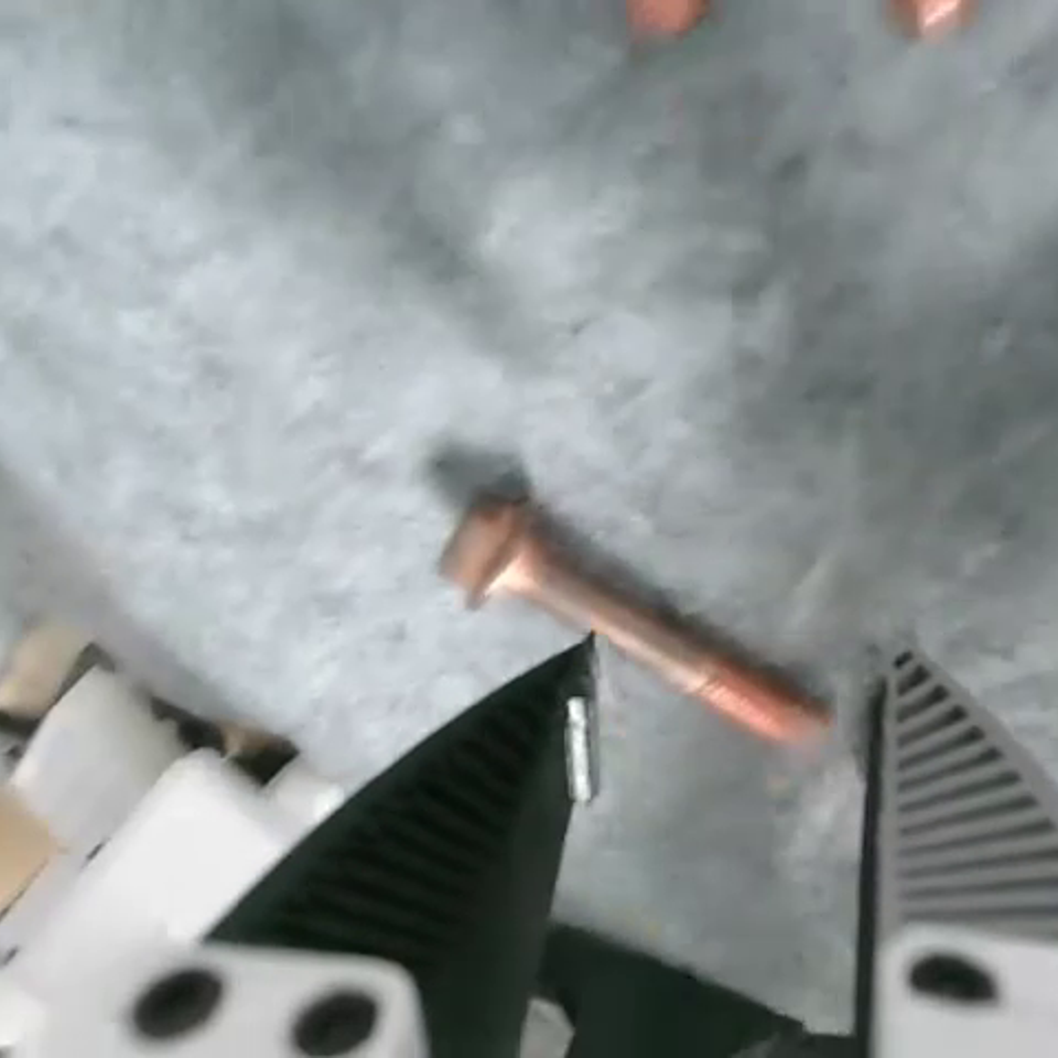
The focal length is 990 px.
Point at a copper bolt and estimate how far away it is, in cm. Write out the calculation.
Pixel: (627, 629)
Endpoints: (459, 528), (768, 737)
Size in pixels = sqrt((768 - 459)^2 + (737 - 528)^2) = 373 px
Actual size: about 6.2 cm
Depth = focal length * actual size / size in pixels = 990 * 6.2 / 373 = 16.5 cm
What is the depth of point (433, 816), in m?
0.099
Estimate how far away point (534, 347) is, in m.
0.138
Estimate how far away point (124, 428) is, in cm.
16.9
